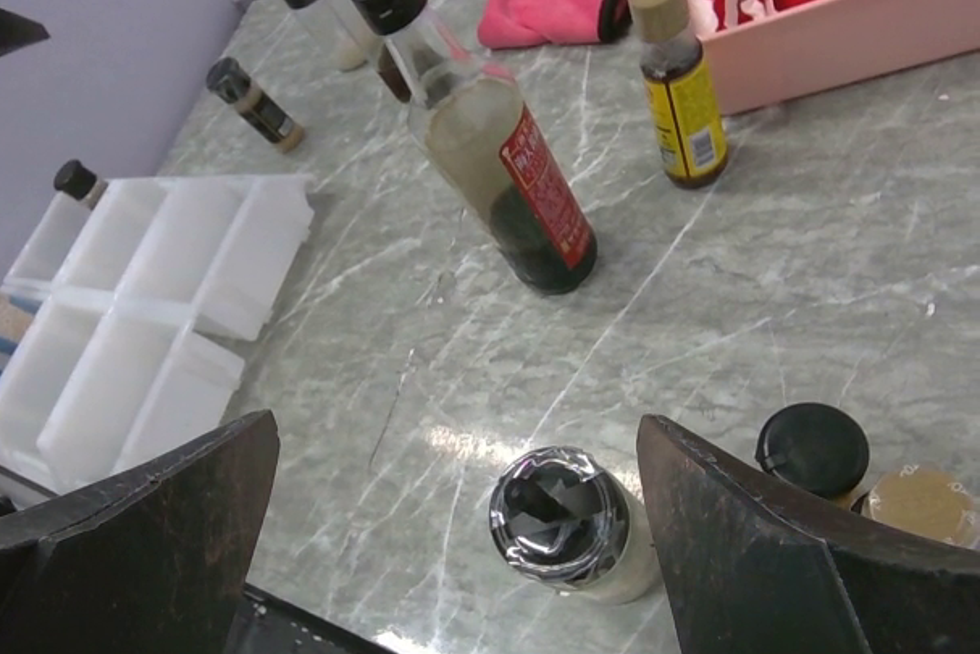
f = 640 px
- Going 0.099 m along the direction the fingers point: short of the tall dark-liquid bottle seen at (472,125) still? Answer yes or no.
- yes
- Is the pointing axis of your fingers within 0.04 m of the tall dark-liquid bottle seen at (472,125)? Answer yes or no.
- no
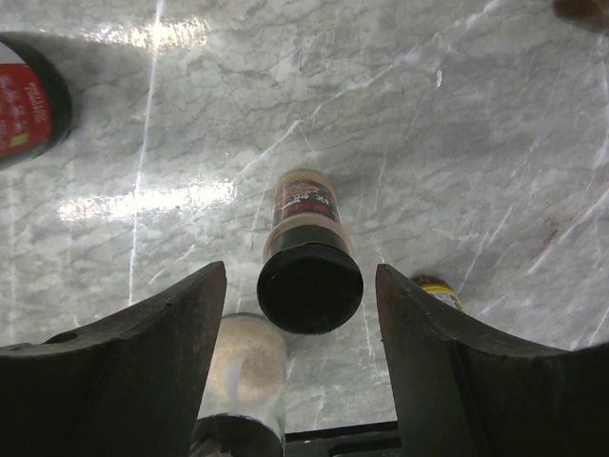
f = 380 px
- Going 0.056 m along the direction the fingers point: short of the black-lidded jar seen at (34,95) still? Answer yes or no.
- yes
